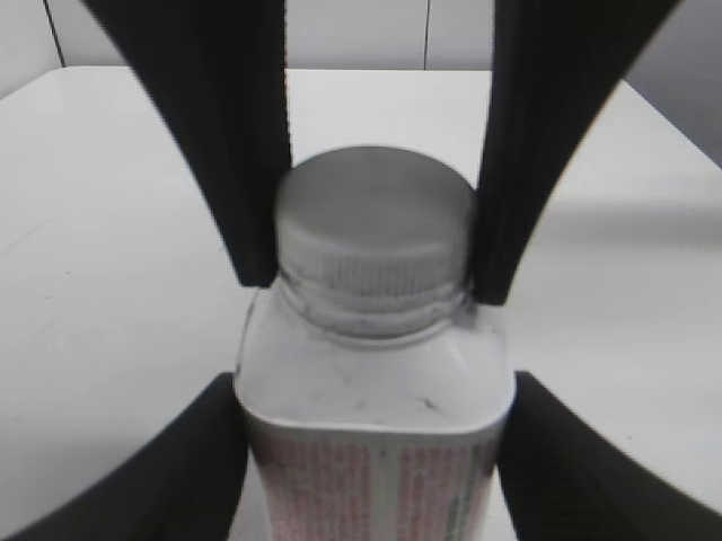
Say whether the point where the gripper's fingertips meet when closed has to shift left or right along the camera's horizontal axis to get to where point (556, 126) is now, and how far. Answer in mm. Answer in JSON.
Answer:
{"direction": "right", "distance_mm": 23}

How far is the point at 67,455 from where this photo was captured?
204 millimetres

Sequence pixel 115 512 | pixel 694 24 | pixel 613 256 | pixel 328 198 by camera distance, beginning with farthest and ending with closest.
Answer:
pixel 694 24 > pixel 613 256 > pixel 328 198 > pixel 115 512

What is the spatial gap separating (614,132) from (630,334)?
0.805 feet

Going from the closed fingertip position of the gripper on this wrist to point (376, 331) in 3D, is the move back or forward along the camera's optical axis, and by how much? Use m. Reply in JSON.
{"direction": "back", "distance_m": 0.026}

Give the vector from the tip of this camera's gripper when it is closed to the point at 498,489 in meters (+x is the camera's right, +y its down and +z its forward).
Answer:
(0.044, 0.049, 0.069)

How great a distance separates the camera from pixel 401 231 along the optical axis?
3.44 inches

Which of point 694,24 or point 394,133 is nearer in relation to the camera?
point 394,133

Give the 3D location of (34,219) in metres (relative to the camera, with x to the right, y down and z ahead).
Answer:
(-0.200, -0.020, 0.343)

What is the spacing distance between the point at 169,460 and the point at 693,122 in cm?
67.6

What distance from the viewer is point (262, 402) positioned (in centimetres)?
10.0

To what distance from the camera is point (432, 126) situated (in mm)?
460

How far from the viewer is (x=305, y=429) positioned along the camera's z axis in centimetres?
9.8

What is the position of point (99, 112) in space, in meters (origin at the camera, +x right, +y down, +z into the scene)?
(-0.231, -0.124, 0.495)

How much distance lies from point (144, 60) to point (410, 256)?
0.045 meters

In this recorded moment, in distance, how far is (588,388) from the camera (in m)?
0.228

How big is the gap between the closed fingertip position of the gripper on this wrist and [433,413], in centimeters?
2.6

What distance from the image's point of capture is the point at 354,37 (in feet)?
1.917

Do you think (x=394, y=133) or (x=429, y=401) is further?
(x=394, y=133)

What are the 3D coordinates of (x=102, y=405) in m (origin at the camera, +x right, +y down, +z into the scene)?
(-0.103, 0.061, 0.223)

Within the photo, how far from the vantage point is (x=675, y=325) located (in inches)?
10.22

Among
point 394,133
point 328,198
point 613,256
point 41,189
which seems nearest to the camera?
point 328,198

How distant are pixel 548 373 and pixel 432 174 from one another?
0.547 feet

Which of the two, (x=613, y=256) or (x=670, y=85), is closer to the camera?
(x=613, y=256)

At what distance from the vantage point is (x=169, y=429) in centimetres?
9.4

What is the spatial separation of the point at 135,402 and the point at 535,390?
0.173 metres
